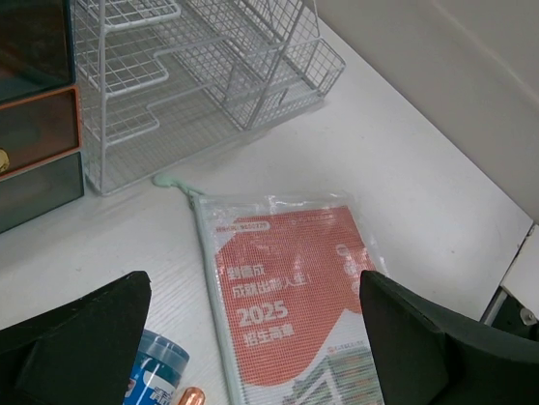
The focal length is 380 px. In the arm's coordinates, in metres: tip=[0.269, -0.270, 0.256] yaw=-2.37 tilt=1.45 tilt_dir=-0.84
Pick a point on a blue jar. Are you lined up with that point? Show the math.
Blue jar: pixel (161, 360)
Going straight down, the gripper lands at: (179, 378)
Gap right in the image ≈ -0.017 m
Gap up in the image ≈ 0.011 m
Image right, in the arm's axes = (cos(yaw), sin(yaw)) = (cos(-2.37), sin(-2.37)) = (-0.717, -0.697)
Image up, in the arm's axes = (-sin(yaw), cos(yaw)) = (0.697, -0.717)
Move = gap right · image right + gap up · image up = -0.017 · (-0.717, -0.697) + 0.011 · (0.697, -0.717) = (0.020, 0.004) m
Target = tip + move = (0.269, -0.270) + (0.020, 0.004) = (0.289, -0.266) m
Length of the move = √(0.020² + 0.004²) = 0.02040 m
Lined up (within 0.02 m)? 0.02040 ≥ 0.02, so no
